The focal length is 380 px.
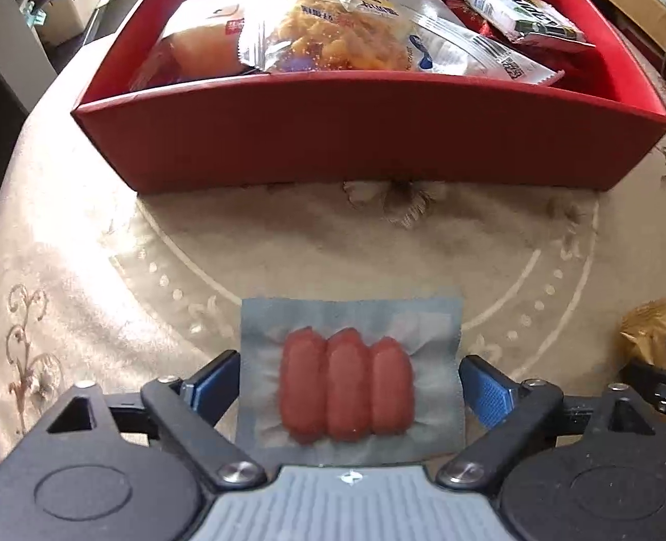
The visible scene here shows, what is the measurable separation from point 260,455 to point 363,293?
0.080 meters

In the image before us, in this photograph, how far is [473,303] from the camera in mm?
162

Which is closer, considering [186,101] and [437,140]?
[186,101]

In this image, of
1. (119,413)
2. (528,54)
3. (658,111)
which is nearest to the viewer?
(119,413)

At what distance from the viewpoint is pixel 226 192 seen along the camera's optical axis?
0.610 ft

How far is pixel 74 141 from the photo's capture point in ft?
0.684

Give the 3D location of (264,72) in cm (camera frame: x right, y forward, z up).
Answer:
(-2.5, 11.9, 6.9)

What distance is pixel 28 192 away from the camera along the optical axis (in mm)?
195

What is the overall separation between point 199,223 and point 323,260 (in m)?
0.065

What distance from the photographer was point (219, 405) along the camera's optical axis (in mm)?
116

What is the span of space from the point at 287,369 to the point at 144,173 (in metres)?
0.119

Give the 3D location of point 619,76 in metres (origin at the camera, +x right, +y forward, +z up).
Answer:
(0.159, 0.149, 0.110)

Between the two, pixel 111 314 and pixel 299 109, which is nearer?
pixel 299 109

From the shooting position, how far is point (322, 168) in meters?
0.173

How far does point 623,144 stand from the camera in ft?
0.457

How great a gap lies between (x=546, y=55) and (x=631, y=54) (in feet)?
0.173

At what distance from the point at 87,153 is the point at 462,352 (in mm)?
247

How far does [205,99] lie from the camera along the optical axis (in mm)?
128

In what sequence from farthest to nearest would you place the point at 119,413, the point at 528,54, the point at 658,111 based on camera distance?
the point at 528,54 > the point at 658,111 > the point at 119,413

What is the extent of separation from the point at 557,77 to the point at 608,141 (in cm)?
4.3

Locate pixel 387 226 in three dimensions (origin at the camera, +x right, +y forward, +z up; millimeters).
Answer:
(25, 177, 20)

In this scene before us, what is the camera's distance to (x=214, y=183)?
0.594 feet

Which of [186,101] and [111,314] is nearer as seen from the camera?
[186,101]
